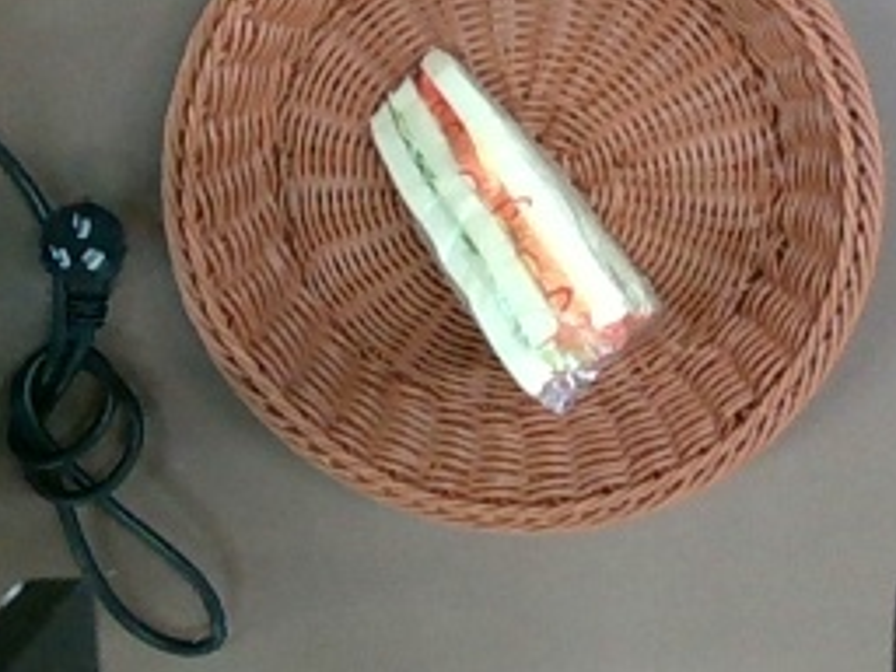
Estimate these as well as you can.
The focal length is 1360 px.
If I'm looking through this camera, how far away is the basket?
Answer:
I'd say 562 millimeters.
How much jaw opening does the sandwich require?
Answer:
Around 59 millimeters, I'd say.
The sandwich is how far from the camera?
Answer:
Roughly 516 millimeters from the viewpoint.
